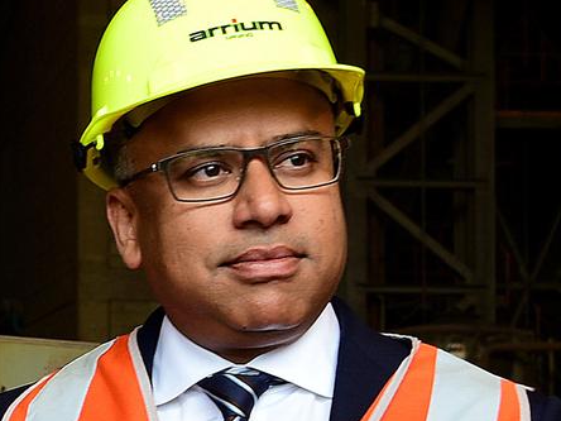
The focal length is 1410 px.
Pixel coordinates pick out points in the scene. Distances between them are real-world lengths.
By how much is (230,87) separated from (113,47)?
0.28 meters

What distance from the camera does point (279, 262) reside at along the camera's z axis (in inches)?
84.9

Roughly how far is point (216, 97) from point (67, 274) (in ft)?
39.5

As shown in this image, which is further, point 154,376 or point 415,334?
point 415,334

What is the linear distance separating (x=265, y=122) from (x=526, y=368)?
11270mm

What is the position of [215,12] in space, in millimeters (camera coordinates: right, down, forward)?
(-106, -322, 2294)

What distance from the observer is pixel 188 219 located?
2.19 m

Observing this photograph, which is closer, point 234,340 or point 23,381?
point 234,340

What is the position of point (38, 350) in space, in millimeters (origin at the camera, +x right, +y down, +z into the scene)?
(-856, 496, 4956)

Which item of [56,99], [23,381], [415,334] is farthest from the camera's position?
[56,99]

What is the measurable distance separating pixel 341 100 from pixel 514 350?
10.4m

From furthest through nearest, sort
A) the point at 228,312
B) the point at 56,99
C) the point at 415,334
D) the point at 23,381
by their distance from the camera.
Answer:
1. the point at 56,99
2. the point at 415,334
3. the point at 23,381
4. the point at 228,312

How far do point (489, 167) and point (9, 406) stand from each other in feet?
37.8

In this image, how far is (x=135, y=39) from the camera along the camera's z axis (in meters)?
2.35

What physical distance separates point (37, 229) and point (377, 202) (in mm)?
4958

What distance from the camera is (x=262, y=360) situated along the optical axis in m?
2.26

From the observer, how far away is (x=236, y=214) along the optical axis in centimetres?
215

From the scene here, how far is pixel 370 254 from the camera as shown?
13545 millimetres

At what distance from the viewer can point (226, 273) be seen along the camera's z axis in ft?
7.14

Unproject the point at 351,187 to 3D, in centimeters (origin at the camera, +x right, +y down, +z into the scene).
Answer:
(67, -21, 1336)

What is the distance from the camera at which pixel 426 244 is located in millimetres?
13373

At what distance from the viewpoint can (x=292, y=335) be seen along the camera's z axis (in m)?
2.25
